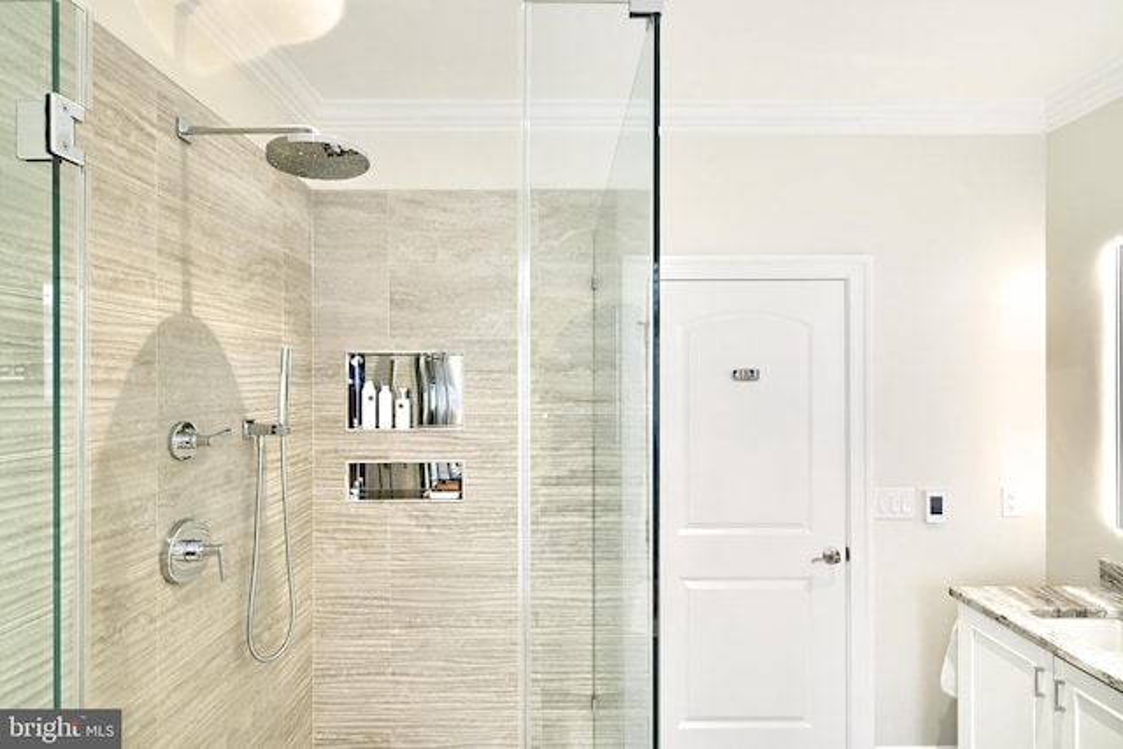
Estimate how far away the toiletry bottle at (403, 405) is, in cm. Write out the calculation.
Edges: (403, 387), (403, 429)
True span ~ 15.3 cm
Apparent span = 429 - 387 = 42 px
Focal length ~ 650 px
Distance from the camera = focal length * true span / apparent span = 650 * 15.3 / 42 = 236.8 cm
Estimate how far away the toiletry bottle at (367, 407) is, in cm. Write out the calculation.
Edges: (368, 379), (368, 429)
True span ~ 18.0 cm
Apparent span = 429 - 379 = 50 px
Distance from the camera = focal length * true span / apparent span = 650 * 18.0 / 50 = 234.0 cm
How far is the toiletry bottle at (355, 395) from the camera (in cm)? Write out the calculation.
Edges: (356, 353), (356, 428)
True span ~ 26.9 cm
Apparent span = 428 - 353 = 75 px
Distance from the camera = focal length * true span / apparent span = 650 * 26.9 / 75 = 233.1 cm
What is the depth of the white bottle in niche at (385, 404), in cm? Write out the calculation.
Edges: (385, 384), (384, 429)
True span ~ 16.3 cm
Apparent span = sqrt((385 - 384)**2 + (429 - 384)**2) = 45 px
Distance from the camera = focal length * true span / apparent span = 650 * 16.3 / 45 = 235.4 cm
